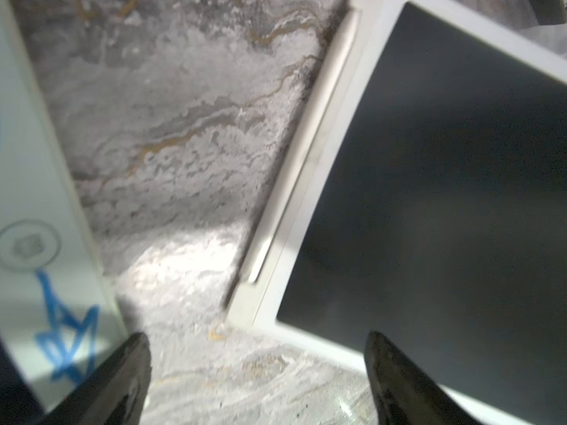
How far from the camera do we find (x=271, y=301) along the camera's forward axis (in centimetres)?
12.3

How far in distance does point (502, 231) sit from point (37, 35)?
0.626 feet

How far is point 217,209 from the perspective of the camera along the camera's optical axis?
10.3 centimetres

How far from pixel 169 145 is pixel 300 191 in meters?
0.057

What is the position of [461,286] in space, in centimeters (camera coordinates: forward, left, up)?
(14.2, -8.9, -3.5)

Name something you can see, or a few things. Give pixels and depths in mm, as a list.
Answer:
- tablet (477, 182): 129 mm

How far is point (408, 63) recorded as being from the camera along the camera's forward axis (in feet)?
0.367

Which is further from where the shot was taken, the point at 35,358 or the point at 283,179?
the point at 283,179

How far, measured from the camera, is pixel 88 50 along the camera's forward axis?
6.4 centimetres

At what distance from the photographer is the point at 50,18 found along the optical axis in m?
0.058

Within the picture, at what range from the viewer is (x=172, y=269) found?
9.9cm

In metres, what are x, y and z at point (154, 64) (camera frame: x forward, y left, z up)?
(0.074, 0.039, 0.042)

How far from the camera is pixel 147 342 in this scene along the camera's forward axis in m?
0.093

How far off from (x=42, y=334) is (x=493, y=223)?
188 millimetres

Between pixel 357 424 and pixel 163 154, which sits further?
pixel 357 424

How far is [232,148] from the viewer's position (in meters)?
0.099

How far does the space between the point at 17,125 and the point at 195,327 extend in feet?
0.303

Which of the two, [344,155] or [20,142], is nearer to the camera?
[20,142]
